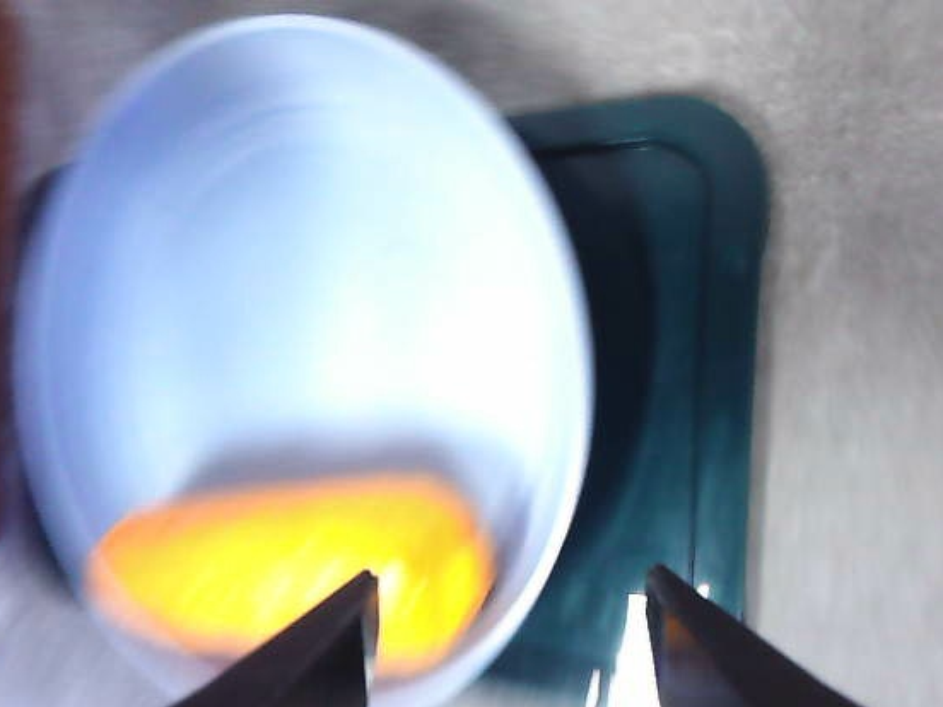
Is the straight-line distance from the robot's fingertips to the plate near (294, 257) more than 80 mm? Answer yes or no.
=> Yes.
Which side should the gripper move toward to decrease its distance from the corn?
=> Left.
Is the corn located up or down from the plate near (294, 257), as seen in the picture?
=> Down.
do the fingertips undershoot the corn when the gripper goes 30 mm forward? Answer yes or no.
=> Yes.
